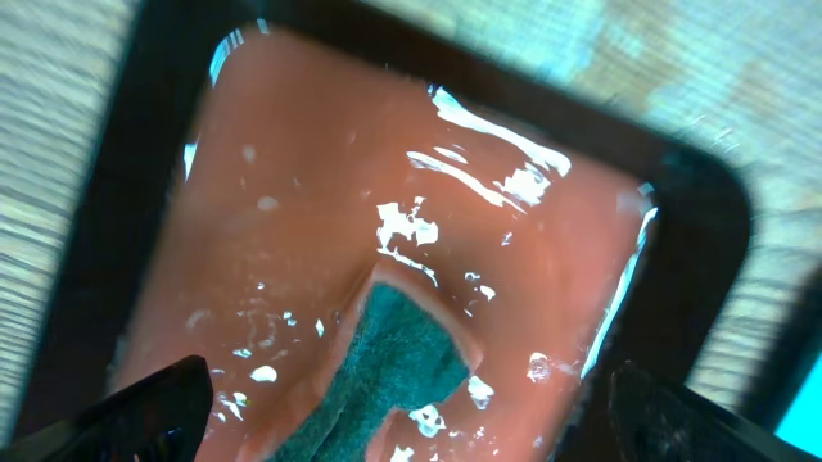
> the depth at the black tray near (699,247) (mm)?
It's about 165 millimetres away.
